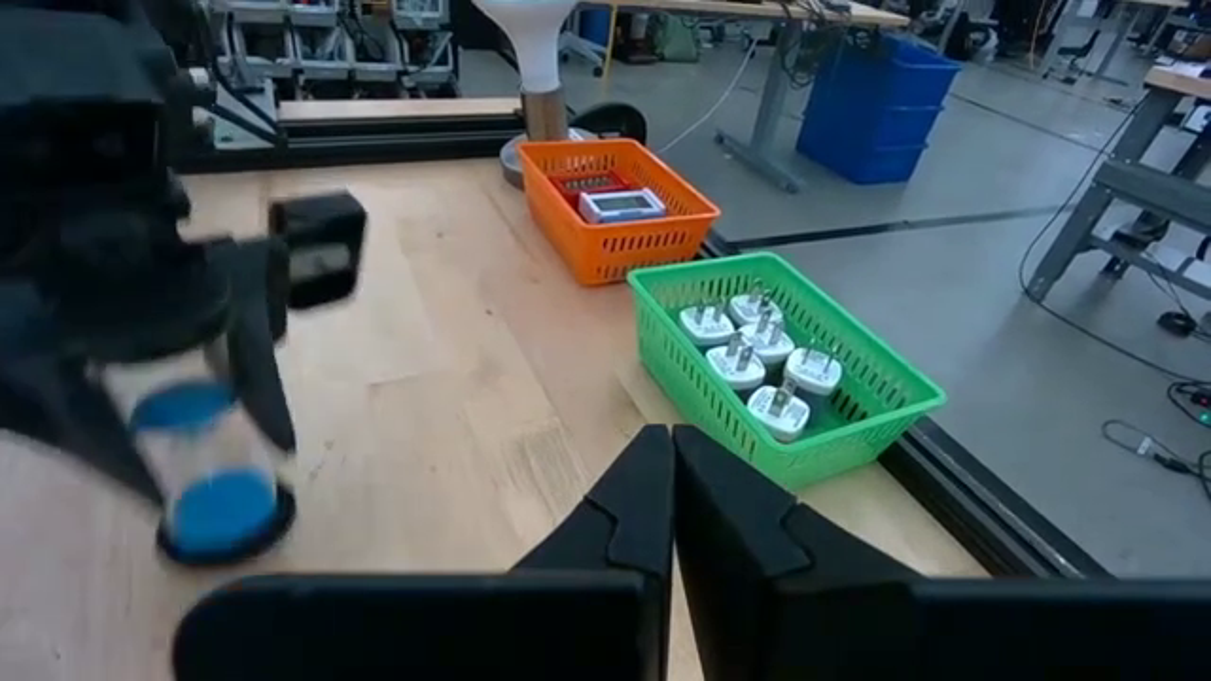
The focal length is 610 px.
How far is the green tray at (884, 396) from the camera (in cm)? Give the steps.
True size ≈ 16.4 cm
Opposite edges: (651, 269), (876, 456)
Apparent size = √((876 - 651)² + (456 - 269)²) = 293 px
Depth = focal length × true size / apparent size = 610 × 16.4 / 293 = 34.1 cm
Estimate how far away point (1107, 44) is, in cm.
487.8
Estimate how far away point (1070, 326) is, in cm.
221.9
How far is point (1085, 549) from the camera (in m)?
1.411
